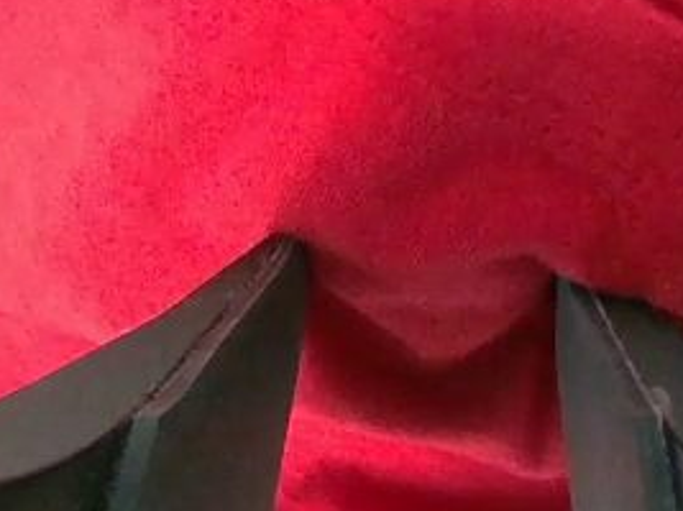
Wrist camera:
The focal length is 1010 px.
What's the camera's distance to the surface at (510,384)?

15.7 centimetres.

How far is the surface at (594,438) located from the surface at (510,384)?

4.9 centimetres.

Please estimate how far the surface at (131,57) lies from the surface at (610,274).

7.0 centimetres.

